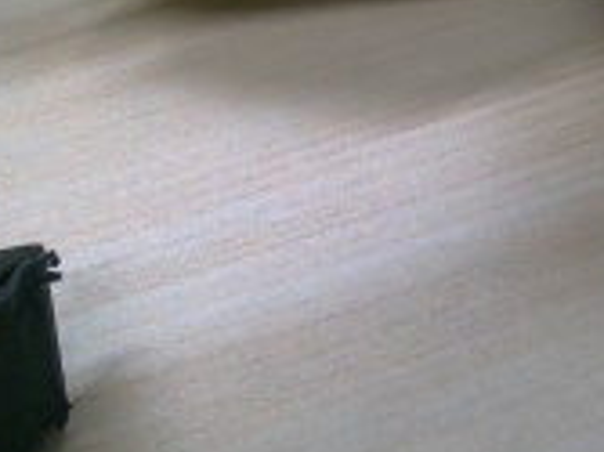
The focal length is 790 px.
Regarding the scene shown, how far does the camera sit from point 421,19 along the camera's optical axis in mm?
124

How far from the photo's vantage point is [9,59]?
12.6 centimetres

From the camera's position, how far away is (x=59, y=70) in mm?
124

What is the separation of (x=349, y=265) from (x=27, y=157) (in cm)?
5.0

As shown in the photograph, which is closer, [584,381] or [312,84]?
[584,381]

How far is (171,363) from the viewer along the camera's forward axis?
102mm

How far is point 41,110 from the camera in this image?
0.12 metres

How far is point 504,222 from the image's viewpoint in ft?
0.35

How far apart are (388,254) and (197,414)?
1.27 inches

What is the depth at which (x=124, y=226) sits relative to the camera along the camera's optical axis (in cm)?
11.1

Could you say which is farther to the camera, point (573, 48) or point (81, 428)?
point (573, 48)

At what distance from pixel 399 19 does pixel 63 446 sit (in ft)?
0.26

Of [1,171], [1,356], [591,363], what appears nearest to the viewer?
[1,356]

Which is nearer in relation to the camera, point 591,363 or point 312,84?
point 591,363

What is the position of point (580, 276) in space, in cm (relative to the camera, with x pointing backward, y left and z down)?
(-10.2, -3.7, 0.7)

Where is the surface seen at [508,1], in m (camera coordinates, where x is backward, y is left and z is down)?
(-0.124, -0.033, -0.036)

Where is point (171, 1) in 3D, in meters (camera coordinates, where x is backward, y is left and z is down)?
(-0.129, 0.021, -0.036)

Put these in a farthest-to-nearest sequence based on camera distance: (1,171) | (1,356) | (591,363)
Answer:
(1,171), (591,363), (1,356)

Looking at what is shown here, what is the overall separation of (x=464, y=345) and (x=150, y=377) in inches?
1.58

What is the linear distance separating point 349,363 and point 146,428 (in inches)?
1.03

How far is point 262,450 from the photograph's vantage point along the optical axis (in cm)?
9.6

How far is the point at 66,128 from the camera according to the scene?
0.12 m
